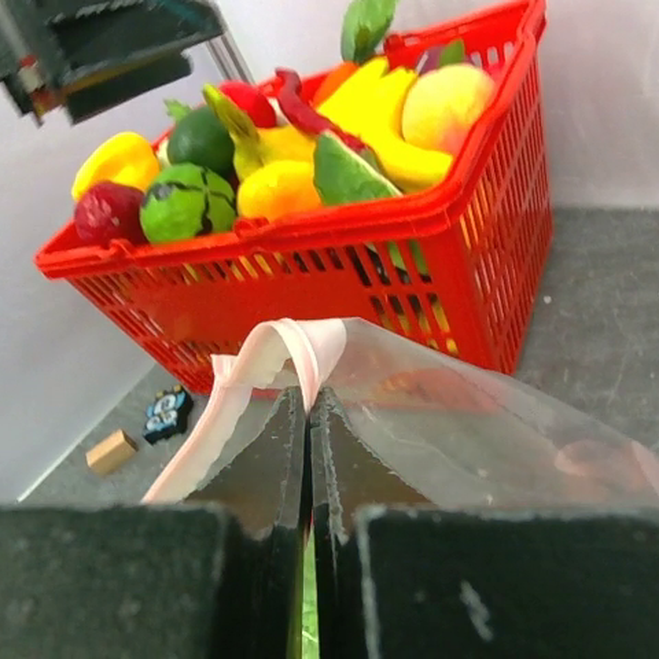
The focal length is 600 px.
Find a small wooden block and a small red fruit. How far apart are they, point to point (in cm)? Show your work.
Small wooden block: pixel (110, 453), depth ≈ 67.6 cm
Small red fruit: pixel (106, 218), depth ≈ 51.7 cm
Difference in the image plane ≈ 24.3 cm
Depth difference = 67.6 − 51.7 = 15.9 cm
Total distance = √(difference in the image plane² + depth difference²) = √(24.3² + 15.9²) = 29.0 cm
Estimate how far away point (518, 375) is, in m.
0.53
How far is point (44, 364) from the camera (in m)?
0.79
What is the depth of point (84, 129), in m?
0.77
